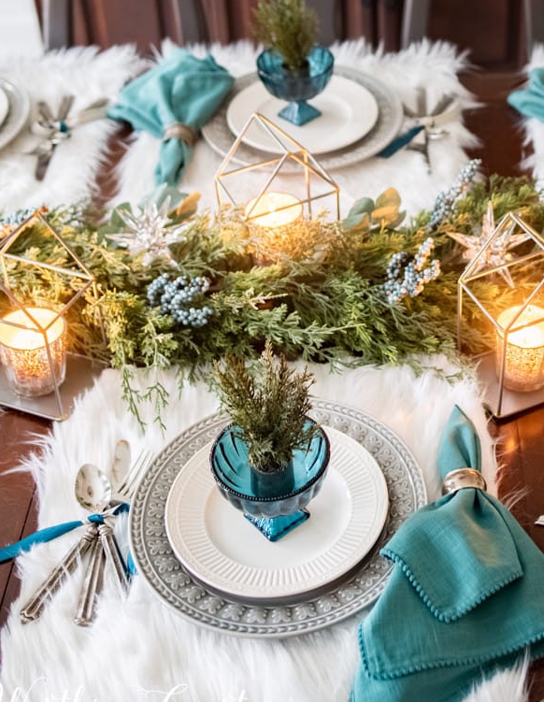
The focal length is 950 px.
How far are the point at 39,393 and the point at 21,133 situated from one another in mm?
610

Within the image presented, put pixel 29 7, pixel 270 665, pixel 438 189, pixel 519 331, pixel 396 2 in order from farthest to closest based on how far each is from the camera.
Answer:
pixel 29 7 > pixel 396 2 > pixel 438 189 > pixel 519 331 > pixel 270 665

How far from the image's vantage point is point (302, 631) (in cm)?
79

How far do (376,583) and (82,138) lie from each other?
37.2 inches

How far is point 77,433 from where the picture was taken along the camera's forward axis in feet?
3.34

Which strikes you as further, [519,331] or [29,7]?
[29,7]

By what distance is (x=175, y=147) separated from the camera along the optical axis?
1432 millimetres

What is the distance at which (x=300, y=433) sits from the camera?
0.83 m

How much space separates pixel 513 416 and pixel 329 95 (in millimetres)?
731

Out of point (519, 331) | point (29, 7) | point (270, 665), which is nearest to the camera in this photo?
point (270, 665)

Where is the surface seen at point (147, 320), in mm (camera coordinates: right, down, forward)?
(-144, -36, 1097)

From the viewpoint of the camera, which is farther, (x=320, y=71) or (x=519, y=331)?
(x=320, y=71)

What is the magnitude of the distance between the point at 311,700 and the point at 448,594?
0.14 metres

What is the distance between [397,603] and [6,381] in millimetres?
552

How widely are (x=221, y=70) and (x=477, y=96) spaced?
0.42 metres

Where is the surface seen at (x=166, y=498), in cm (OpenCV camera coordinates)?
(-10, 14, 92)

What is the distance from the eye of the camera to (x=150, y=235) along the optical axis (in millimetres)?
1140

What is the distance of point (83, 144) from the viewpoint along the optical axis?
1.49 metres

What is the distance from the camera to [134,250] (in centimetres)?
115

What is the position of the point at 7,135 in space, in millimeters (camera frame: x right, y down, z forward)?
(-415, -339, 1490)

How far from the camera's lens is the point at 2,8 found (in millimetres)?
3545

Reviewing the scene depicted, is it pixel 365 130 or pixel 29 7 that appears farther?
pixel 29 7

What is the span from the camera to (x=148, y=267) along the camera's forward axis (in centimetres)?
115
